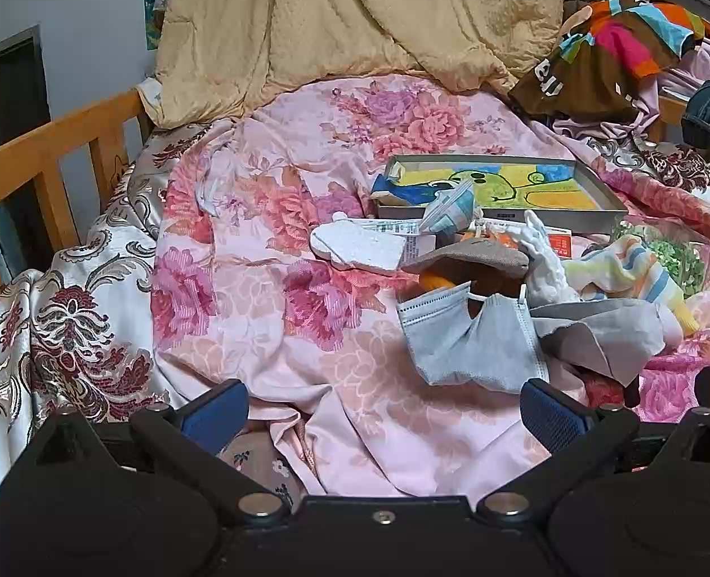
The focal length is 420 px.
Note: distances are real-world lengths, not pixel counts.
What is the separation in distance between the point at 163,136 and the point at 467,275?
74.4 cm

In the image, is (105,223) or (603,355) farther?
(105,223)

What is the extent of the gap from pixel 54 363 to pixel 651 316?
42.6 cm

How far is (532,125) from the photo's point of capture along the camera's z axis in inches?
34.43

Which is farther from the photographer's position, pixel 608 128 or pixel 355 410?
pixel 608 128

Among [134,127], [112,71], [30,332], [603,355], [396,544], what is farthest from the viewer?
[112,71]

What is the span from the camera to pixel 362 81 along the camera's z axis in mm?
942

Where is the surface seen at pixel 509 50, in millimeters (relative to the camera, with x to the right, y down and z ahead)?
(398, -629, 932)

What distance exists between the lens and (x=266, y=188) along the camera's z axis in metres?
0.545

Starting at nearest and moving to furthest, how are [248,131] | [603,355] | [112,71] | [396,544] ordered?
[396,544], [603,355], [248,131], [112,71]

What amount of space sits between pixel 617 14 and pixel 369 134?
0.697m

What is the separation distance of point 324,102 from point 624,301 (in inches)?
32.88

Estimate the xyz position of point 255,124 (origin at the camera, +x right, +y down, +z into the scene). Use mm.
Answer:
(-184, -296, 713)

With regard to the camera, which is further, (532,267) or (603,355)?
(532,267)

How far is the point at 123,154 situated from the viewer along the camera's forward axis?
2.309 feet

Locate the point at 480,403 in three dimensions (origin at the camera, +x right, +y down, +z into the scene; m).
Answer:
(0.083, 0.077, 0.266)

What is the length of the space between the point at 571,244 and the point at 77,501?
19.40 inches

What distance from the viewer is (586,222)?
492 mm

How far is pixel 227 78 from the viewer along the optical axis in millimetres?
968

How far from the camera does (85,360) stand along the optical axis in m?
0.295

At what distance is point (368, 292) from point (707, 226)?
504 millimetres

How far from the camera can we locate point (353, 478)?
0.254 metres

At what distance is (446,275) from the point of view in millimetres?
347
